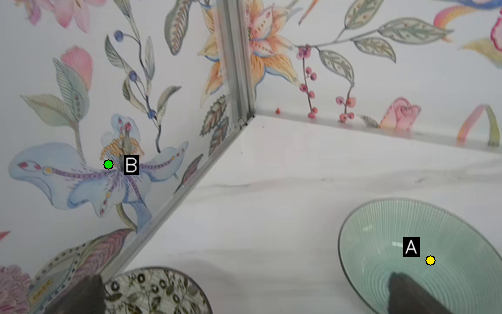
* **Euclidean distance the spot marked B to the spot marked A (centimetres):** 35
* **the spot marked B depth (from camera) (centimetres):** 36
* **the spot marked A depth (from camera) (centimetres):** 26
